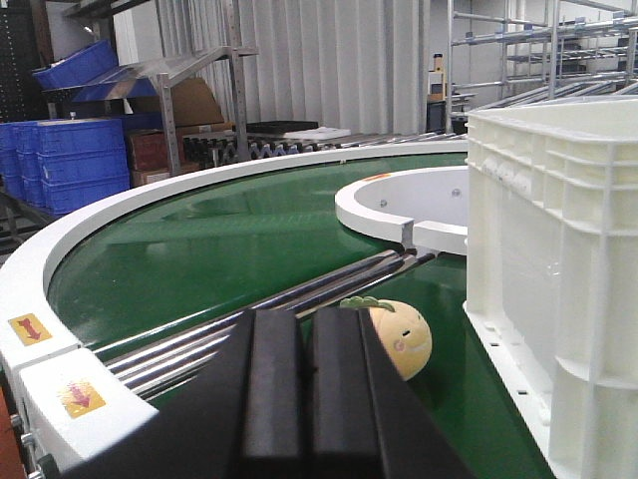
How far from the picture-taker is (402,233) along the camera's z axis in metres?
0.779

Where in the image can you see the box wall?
(558, 270)

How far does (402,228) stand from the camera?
77.7cm

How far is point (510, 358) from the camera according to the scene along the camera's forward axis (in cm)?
43.8

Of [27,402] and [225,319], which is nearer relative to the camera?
[27,402]

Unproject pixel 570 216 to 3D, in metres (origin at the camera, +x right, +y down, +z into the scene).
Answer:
(0.153, -0.001, 0.286)

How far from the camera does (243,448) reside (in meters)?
0.075

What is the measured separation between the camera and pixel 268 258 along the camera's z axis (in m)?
0.768

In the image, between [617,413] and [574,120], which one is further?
[574,120]

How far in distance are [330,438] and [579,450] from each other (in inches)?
11.73

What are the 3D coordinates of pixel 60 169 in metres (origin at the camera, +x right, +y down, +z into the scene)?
(-0.990, -0.196, 1.990)

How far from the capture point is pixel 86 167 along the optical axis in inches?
80.75

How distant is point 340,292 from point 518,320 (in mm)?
242

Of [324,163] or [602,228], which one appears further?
[324,163]

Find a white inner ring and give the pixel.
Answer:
(404,205)

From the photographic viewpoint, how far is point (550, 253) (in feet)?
1.102

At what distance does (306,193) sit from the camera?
125.8 cm

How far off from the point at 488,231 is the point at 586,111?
0.152 m

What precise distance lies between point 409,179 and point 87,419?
98.1cm
